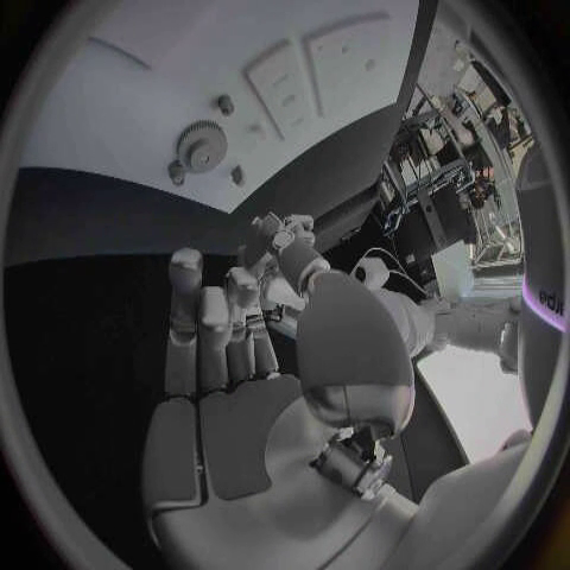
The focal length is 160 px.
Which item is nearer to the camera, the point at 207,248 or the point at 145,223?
the point at 145,223

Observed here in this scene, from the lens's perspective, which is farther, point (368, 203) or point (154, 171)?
point (368, 203)

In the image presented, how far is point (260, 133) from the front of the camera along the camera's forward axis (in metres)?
0.180

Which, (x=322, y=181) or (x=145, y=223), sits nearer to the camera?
(x=145, y=223)

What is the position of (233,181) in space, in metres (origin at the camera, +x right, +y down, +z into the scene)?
(-0.073, -0.128, 0.221)

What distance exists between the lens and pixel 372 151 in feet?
1.063

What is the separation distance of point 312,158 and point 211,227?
258 mm

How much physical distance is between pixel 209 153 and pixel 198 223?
0.183 meters

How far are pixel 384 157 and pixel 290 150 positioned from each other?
35.6cm

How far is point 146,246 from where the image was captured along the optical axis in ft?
0.842

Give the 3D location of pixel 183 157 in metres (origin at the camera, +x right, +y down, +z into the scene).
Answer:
(-0.112, -0.117, 0.141)

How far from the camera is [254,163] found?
0.754ft

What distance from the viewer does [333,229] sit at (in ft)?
3.715

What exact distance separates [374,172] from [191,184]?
57.5 centimetres

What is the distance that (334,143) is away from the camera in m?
0.259

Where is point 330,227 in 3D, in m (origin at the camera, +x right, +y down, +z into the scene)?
(0.333, -0.303, 1.008)

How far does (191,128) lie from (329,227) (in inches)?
38.55

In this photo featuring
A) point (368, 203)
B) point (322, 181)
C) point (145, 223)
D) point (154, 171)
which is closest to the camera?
point (154, 171)

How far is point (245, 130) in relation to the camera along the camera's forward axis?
6.49 inches

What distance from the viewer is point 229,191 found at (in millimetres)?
265

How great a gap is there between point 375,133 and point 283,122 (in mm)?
245

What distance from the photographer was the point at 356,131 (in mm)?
239

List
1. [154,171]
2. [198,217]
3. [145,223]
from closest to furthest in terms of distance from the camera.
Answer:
[154,171] → [145,223] → [198,217]
